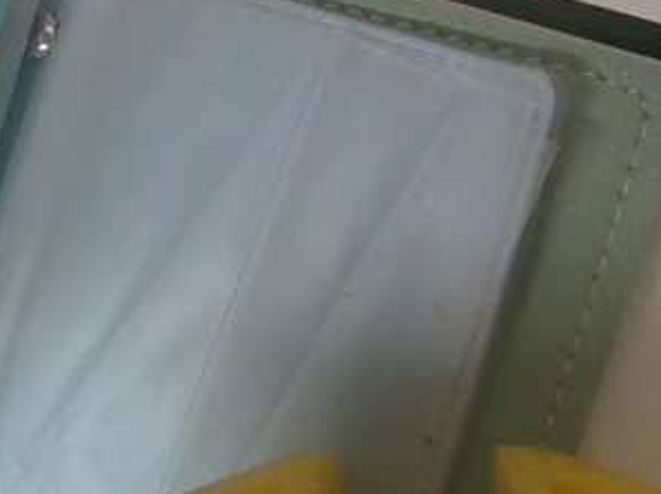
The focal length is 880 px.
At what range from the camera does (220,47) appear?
10.3 centimetres

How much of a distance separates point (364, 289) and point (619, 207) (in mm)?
29

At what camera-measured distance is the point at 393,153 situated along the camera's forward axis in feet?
0.317

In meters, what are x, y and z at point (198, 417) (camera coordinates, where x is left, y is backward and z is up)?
(0.015, -0.103, -0.019)

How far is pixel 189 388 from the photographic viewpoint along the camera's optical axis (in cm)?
10.4

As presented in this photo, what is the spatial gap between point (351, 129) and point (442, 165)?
0.44 inches

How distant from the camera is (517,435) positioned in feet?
0.313

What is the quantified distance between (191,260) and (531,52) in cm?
4.6

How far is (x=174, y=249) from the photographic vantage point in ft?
0.342

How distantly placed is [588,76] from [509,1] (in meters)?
0.013

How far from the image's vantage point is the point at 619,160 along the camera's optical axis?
0.094m

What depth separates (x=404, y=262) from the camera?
3.78 inches

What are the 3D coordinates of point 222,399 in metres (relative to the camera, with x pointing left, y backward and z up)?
(0.012, -0.102, -0.017)

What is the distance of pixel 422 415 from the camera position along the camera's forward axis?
0.096 metres
